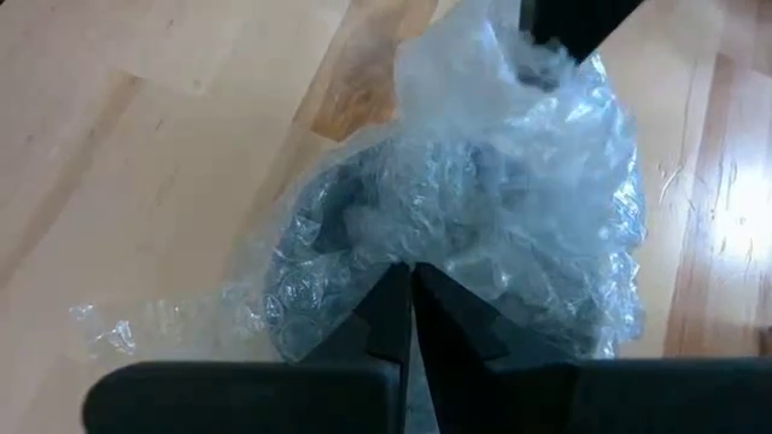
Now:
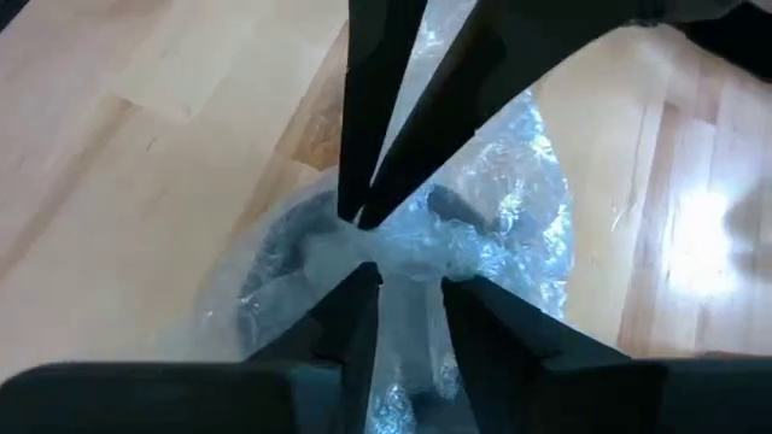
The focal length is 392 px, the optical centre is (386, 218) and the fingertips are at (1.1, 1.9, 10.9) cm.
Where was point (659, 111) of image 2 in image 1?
[710, 66]
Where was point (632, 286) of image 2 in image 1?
[684, 258]
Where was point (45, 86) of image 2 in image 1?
[44, 63]
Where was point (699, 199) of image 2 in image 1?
[758, 160]
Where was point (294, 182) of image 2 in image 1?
[316, 154]
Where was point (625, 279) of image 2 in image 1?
[676, 250]
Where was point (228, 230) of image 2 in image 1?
[247, 208]
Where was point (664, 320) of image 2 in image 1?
[720, 293]
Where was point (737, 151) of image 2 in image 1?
out of view
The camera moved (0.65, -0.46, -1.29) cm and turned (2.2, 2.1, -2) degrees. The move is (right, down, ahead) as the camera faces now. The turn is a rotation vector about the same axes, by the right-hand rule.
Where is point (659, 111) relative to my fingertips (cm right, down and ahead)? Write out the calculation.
In image 1: (710, 66)
Lens distortion: small
Corrected for the turn = (710, 66) rotated by (-2.2, -2.1, 2) degrees = (687, 98)
Parallax in x = 687 − 659 = 28 px
Pixels from centre = 687 − 386 = 301 px
Depth = (focal length × move right − pixels from centre × move ahead) / parallax = (392 × 0.65 − 301 × (-1.29)) / 28 = (254.8 − (-388.29)) / 28 = 643.09 / 28 = 23.0 cm
Right of the camera ≈ 16.2 cm
Down from the camera ≈ -6.4 cm
Offset = (right, down, depth) − fingertips = (16.2, -6.4, 23.0) − (1.1, 1.9, 10.9) = (15.1, -8.3, 12.1) cm
Would the fingertips close on that exact spot? no
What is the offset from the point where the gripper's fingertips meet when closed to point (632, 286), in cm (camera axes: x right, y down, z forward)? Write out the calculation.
In image 1: (684, 258)
Lens distortion: small
Corrected for the turn = (684, 258) rotated by (-2.2, -2.1, 2) degrees = (662, 282)
Parallax in x = 662 − 632 = 30 px
Pixels from centre = 662 − 386 = 276 px
Depth = (focal length × move right − pixels from centre × move ahead) / parallax = (392 × 0.65 − 276 × (-1.29)) / 30 = (254.8 − (-356.04)) / 30 = 610.84 / 30 = 20.4 cm
Right of the camera ≈ 13.0 cm
Down from the camera ≈ 3.6 cm
Offset = (right, down, depth) − fingertips = (13.0, 3.6, 20.4) − (1.1, 1.9, 10.9) = (11.9, 1.7, 9.5) cm
Would the fingertips close on that exact spot? no
